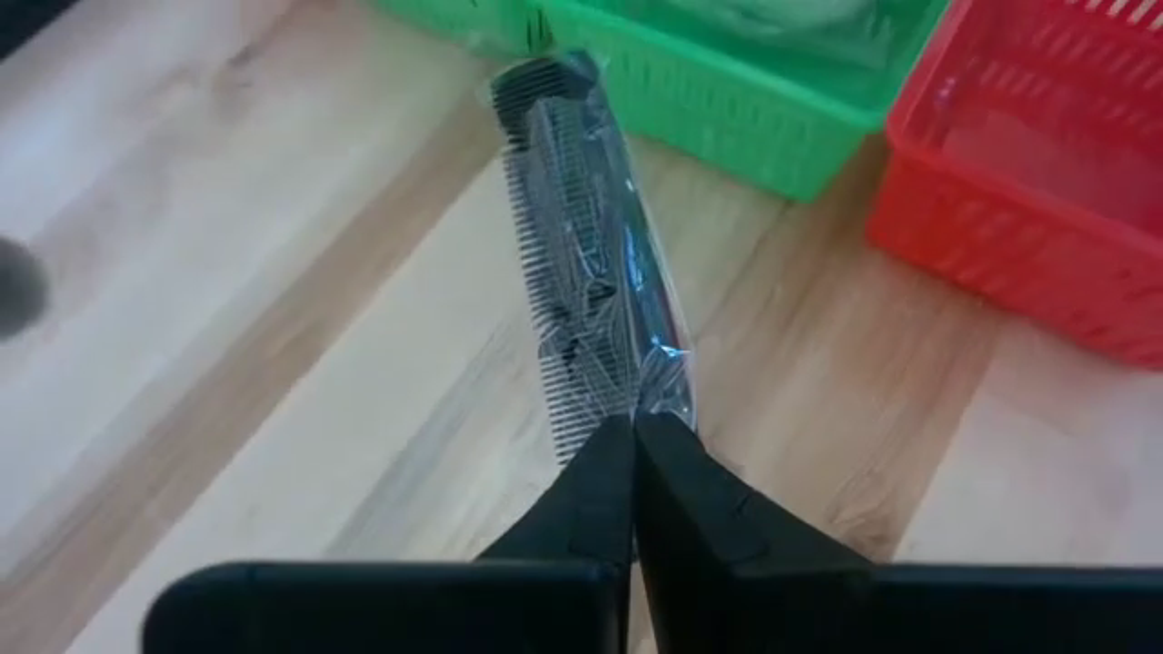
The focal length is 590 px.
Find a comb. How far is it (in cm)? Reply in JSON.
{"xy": [611, 355], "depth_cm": 11.6}
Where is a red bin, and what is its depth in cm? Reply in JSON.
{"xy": [1020, 206], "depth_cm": 13.1}
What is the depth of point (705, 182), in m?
0.205
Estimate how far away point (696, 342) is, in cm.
18.4
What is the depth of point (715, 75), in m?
0.155
